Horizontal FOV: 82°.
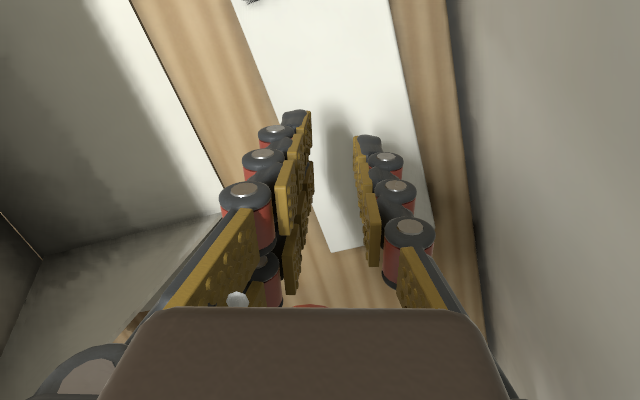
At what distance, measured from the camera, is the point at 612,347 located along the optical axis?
129 millimetres

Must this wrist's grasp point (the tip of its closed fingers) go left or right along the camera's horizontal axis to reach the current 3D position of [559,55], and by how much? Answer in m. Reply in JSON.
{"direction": "right", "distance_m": 0.071}

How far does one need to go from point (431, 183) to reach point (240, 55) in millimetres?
161

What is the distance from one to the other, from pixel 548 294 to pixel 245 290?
0.15 meters

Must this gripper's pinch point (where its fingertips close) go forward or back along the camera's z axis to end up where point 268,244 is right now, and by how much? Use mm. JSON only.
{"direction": "back", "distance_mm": 60}

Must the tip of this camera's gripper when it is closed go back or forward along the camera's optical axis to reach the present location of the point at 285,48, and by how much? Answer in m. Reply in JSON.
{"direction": "forward", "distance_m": 0.051}

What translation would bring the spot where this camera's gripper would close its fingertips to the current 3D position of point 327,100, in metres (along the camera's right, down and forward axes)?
(-0.001, -0.049, 0.066)

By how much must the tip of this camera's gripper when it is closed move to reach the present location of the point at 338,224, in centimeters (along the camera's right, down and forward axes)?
(0.9, 3.3, 11.5)

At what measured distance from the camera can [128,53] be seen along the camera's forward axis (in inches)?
9.19

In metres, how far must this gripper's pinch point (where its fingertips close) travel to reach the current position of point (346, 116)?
0.08

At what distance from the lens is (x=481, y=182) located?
25.6 centimetres

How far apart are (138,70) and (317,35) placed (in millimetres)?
120

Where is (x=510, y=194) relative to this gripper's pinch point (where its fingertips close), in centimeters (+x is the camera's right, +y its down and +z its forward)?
(9.8, 1.1, 3.1)

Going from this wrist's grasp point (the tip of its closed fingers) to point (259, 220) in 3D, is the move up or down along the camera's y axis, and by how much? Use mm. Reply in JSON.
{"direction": "down", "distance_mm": 20}

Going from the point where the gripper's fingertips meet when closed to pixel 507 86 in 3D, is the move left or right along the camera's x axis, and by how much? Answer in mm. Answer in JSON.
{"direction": "right", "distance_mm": 80}

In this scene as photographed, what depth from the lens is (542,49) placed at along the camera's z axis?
0.418 ft

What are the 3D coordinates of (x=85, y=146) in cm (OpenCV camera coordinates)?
(-17.2, -3.9, 26.9)

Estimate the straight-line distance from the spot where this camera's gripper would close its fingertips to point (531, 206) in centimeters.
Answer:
9.6

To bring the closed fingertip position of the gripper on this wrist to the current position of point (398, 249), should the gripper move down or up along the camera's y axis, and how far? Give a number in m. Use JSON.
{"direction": "down", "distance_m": 0.028}

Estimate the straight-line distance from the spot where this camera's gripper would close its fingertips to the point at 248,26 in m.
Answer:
0.11
